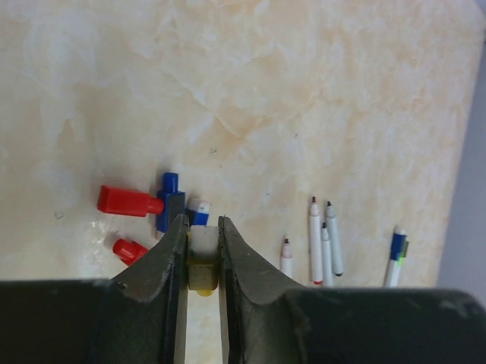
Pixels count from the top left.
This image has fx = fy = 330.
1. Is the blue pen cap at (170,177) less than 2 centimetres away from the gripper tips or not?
no
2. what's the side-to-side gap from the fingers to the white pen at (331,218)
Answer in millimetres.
right 119 millimetres
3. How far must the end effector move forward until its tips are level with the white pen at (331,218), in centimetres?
roughly 9.1 centimetres
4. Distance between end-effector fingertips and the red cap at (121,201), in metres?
roughly 0.046 metres
